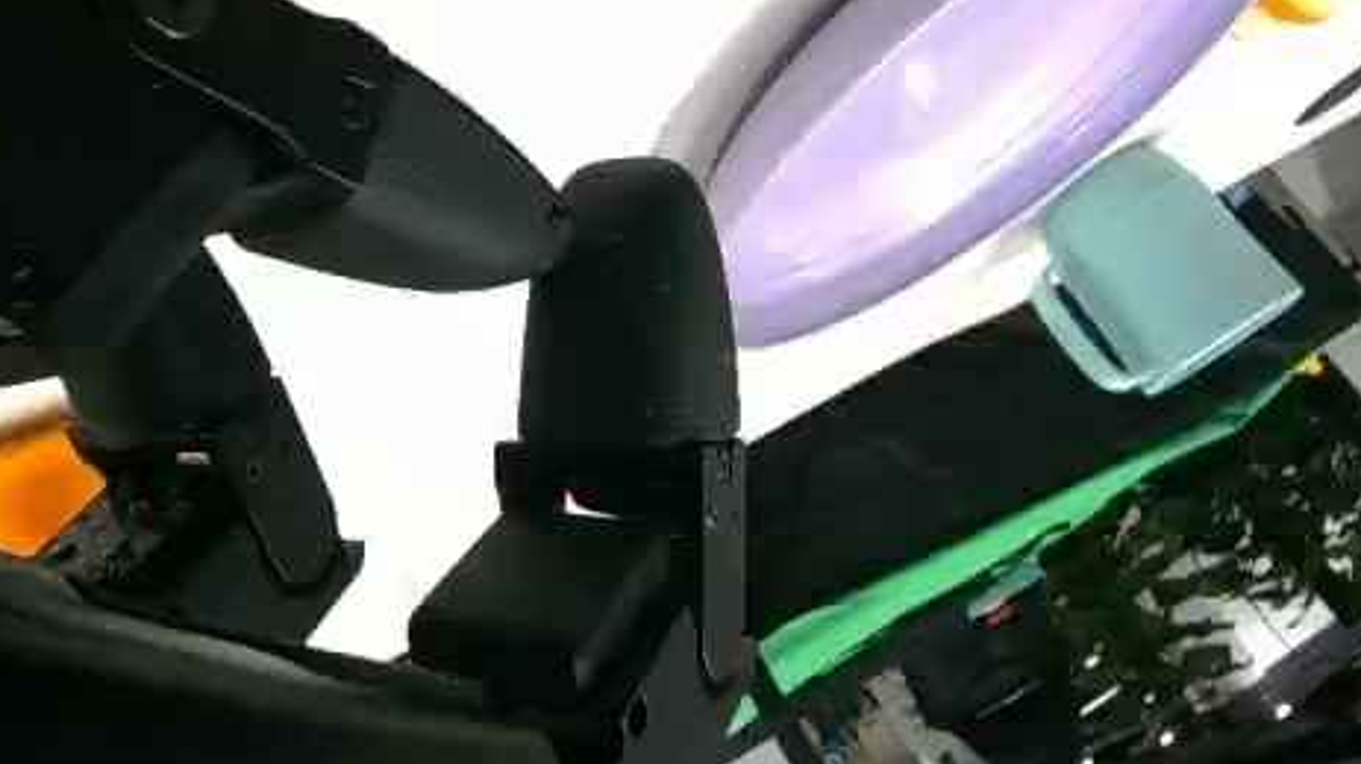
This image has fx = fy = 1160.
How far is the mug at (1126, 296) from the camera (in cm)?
49.6
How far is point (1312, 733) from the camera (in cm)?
432.8
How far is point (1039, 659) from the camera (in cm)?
319.0
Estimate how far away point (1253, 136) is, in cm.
63.9
